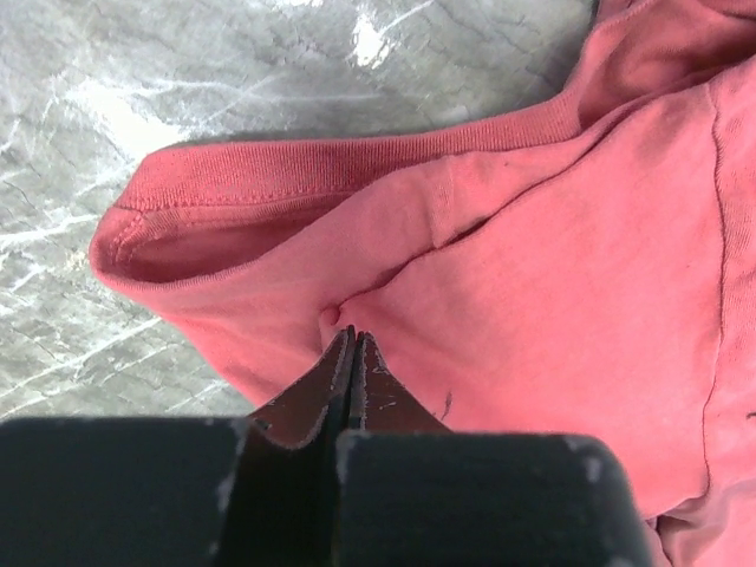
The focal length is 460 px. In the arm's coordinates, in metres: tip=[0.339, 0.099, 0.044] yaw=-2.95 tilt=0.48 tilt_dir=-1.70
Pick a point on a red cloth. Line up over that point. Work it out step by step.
Red cloth: pixel (545, 262)
Going straight down, the gripper lands at: (352, 316)
Offset right in the picture ≈ 0.068 m
Offset up in the picture ≈ 0.018 m
Picture right, in the arm's axes = (cos(yaw), sin(yaw)) = (cos(-2.95), sin(-2.95)) = (-0.982, -0.190)
Picture up, in the arm's axes = (-sin(yaw), cos(yaw)) = (0.190, -0.982)
Move = offset right · picture right + offset up · picture up = 0.068 · (-0.982, -0.190) + 0.018 · (0.190, -0.982) = (-0.063, -0.031) m
Goal = tip + move = (0.339, 0.099) + (-0.063, -0.031) = (0.276, 0.068) m
Distance to move = √((-0.063)² + (-0.031)²) = 0.070 m
Already lined up (within 0.02 m)? 0.070 ≥ 0.02, so no
